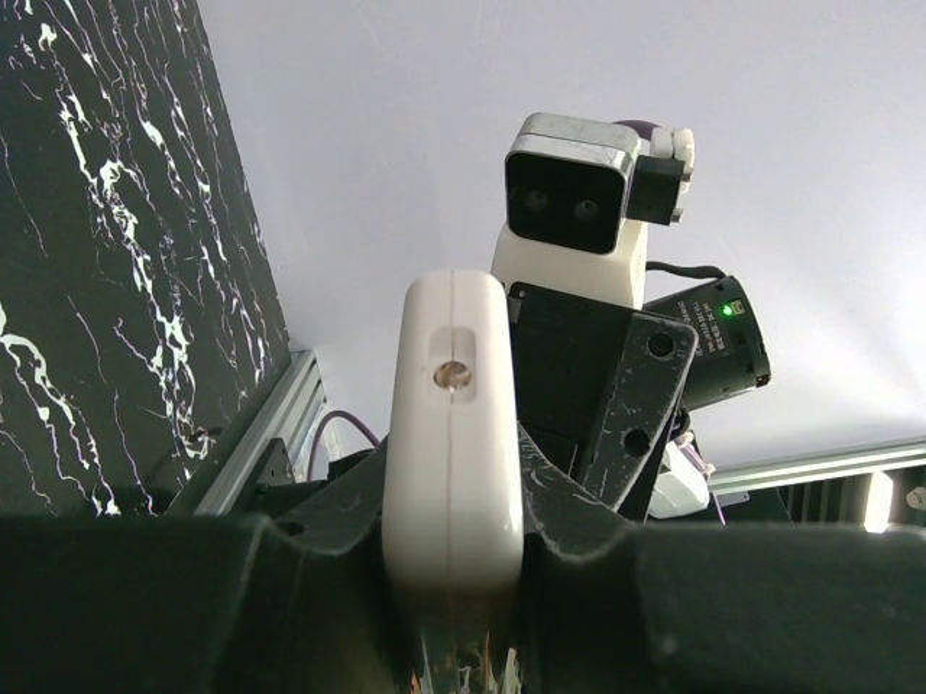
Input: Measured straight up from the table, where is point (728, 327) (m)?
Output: It's 0.329 meters up.
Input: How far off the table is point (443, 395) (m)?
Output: It's 0.208 meters up.
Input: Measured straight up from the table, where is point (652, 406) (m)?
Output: Its height is 0.267 meters.
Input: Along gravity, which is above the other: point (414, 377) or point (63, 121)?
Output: Point (414, 377) is higher.
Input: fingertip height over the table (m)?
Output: The tips are 0.206 meters up.
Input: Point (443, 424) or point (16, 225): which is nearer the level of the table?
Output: It's point (16, 225).
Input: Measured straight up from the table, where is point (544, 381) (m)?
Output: It's 0.237 meters up.
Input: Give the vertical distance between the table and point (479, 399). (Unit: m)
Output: It's 0.213 meters up.
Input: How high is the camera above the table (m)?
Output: The camera is at 0.213 meters.
